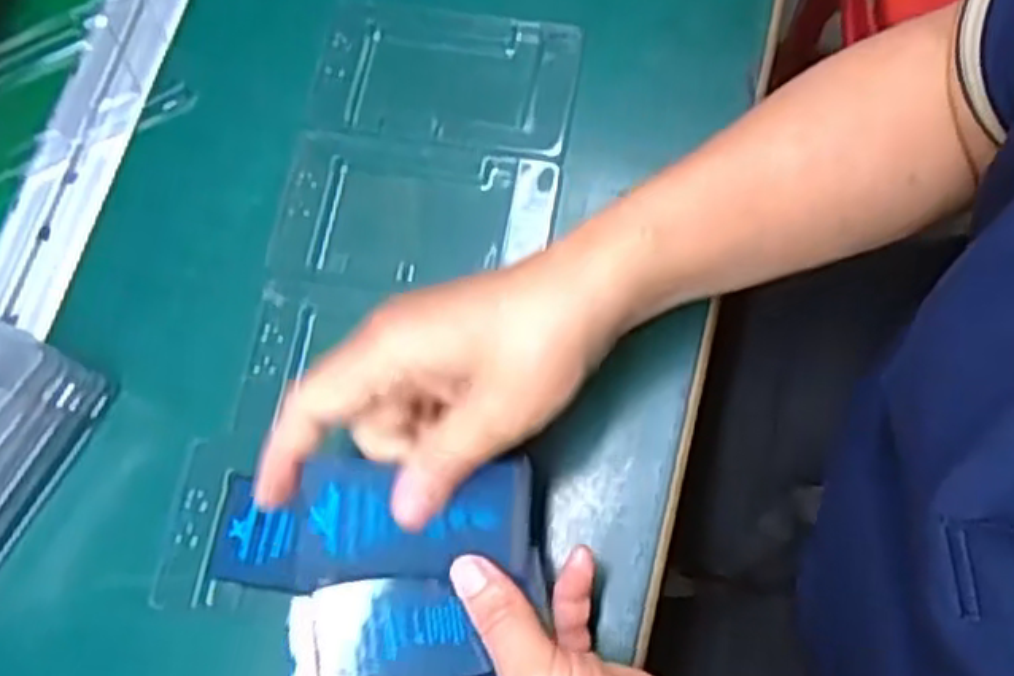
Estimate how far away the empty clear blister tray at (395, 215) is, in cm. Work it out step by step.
Opposite edges: (279, 206), (553, 234)
Actual size ≈ 13.1 cm
Size in the image = sqrt((553 - 279)^2 + (234 - 206)^2) = 275 px
Focal length ≈ 980 px
Depth = focal length * actual size / size in the image = 980 * 13.1 / 275 = 46.7 cm
